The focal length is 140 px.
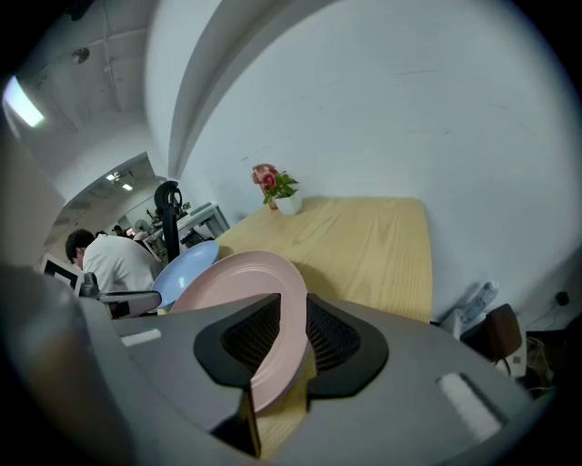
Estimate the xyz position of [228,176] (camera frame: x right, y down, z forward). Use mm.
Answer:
(-422, -336, 834)

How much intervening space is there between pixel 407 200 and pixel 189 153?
169.0cm

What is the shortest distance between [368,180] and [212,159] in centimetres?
101.0

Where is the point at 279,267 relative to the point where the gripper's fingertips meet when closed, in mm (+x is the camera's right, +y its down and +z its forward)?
(-11, 6, 88)

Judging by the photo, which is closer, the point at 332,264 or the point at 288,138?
the point at 332,264

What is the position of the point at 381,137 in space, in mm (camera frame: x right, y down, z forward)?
(225, -224, 274)

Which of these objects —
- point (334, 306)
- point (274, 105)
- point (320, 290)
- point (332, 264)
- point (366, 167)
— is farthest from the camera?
point (274, 105)

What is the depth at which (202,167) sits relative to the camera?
1.04 meters

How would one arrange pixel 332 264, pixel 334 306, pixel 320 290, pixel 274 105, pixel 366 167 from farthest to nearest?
pixel 274 105, pixel 366 167, pixel 332 264, pixel 320 290, pixel 334 306

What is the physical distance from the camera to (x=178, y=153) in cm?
121.0

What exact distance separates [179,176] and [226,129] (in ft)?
6.65

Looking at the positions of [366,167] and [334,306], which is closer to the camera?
[334,306]

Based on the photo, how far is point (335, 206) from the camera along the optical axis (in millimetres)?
404

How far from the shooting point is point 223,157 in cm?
74.9

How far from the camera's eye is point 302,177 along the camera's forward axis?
0.50m

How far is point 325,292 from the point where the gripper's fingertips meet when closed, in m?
0.11

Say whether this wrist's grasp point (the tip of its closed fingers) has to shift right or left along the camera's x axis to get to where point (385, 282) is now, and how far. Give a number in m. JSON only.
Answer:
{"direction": "right", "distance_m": 0.137}

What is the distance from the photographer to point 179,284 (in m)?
0.31

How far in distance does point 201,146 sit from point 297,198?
997 millimetres

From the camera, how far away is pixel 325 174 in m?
0.43

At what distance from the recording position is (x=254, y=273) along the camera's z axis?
0.715ft

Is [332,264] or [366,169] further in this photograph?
[366,169]

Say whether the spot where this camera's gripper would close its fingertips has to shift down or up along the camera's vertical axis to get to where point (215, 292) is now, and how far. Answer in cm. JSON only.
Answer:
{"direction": "down", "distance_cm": 6.1}

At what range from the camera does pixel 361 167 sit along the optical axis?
35.1 cm

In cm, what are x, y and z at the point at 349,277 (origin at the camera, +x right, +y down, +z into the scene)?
(8.7, 7.7, 19.3)

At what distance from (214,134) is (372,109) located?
0.85 meters

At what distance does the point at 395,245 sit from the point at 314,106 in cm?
41.9
